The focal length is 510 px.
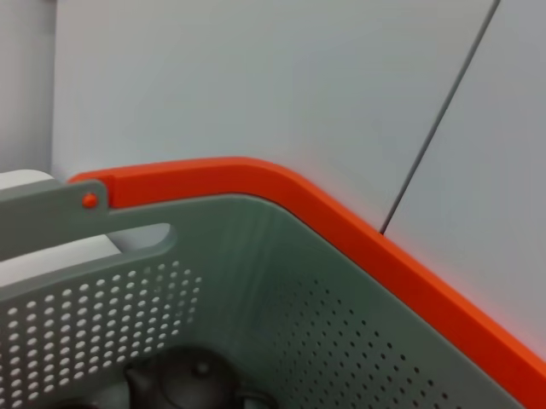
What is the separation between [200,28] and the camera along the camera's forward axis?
0.38m

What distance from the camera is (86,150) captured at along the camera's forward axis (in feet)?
1.77

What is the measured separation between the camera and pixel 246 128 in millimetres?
367

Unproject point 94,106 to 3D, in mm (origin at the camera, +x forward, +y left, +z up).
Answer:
(505, 179, 98)

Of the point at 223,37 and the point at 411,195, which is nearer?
the point at 411,195

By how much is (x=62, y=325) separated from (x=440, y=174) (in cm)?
24.0

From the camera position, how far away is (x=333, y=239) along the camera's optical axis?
1.057 feet

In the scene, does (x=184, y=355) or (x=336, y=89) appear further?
(x=184, y=355)

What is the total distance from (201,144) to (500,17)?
237 millimetres

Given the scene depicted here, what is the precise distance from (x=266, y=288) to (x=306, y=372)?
66 millimetres

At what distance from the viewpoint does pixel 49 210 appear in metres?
0.27

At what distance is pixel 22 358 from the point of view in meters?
0.31

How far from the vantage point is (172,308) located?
0.38 metres

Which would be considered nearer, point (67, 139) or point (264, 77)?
point (264, 77)

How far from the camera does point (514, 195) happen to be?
0.25 metres

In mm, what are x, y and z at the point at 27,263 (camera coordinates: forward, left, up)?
(460, 221, -50)

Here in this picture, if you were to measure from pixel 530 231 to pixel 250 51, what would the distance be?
0.20 meters

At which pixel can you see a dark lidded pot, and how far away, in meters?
(183, 384), 0.348 meters
